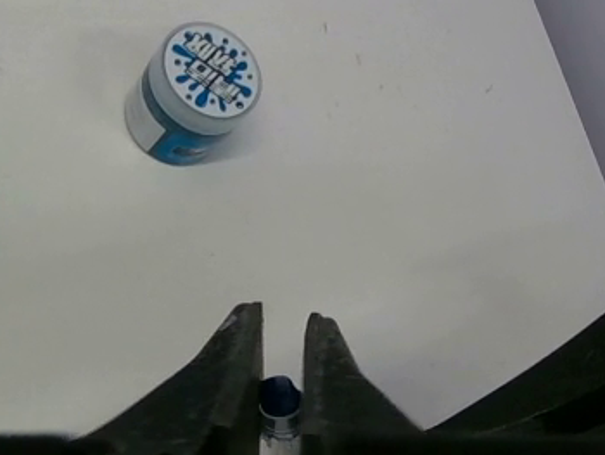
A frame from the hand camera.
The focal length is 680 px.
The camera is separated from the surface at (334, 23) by 554 millimeters.
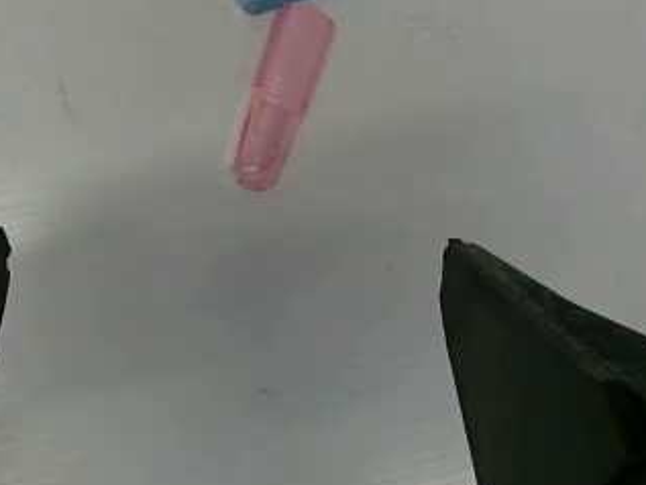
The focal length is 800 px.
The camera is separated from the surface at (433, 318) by 376 millimeters.
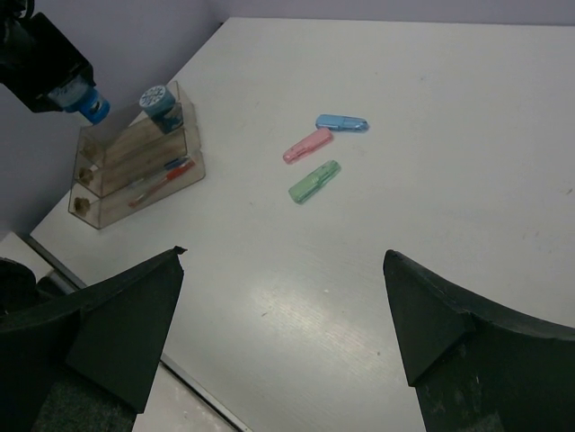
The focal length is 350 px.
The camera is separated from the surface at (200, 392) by 414 millimeters.
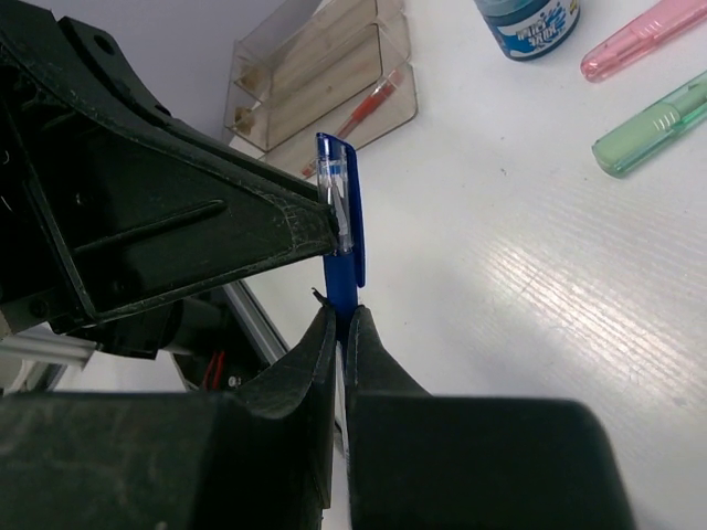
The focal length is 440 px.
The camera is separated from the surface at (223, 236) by 134 millimeters.
